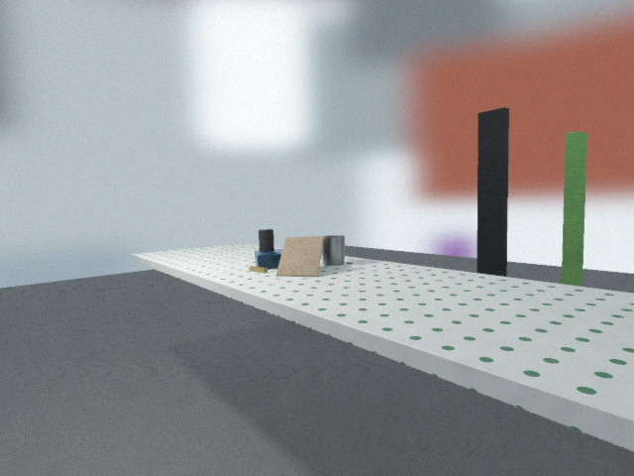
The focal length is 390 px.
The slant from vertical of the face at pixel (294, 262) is 47 deg.
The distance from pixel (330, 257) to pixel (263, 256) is 198 mm.
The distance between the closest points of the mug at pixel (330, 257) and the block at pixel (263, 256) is 104 mm.
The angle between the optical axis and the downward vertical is 85 deg.
